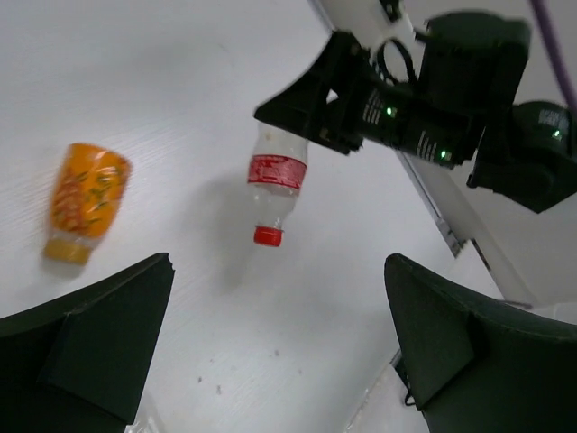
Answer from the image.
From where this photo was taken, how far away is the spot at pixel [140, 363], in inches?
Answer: It's about 5 inches away.
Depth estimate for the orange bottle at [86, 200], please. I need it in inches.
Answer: About 13 inches.
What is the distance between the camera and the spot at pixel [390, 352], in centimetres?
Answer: 59 centimetres, roughly.
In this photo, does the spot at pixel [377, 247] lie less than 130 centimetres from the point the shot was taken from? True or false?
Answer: true
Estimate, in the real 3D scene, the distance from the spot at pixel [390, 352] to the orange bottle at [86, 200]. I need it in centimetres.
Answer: About 51 centimetres.
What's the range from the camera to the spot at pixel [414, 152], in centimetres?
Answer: Its depth is about 32 centimetres.
